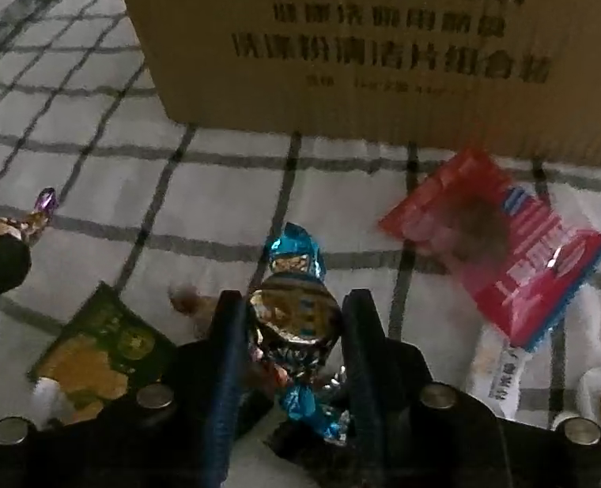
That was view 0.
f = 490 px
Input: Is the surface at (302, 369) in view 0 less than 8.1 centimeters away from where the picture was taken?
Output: Nope
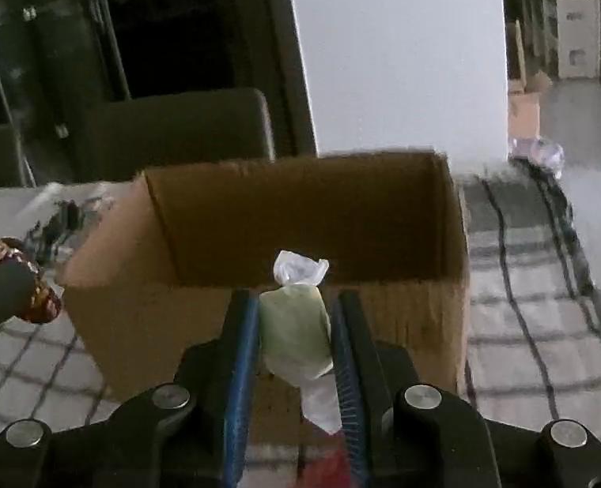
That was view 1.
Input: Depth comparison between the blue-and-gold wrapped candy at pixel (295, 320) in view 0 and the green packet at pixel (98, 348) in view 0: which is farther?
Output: The green packet
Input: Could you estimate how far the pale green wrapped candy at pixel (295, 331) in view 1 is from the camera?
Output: ~12.7 centimeters
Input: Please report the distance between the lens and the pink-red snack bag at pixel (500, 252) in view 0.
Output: ~16.1 centimeters
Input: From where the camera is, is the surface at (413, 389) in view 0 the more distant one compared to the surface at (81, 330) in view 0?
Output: Nope
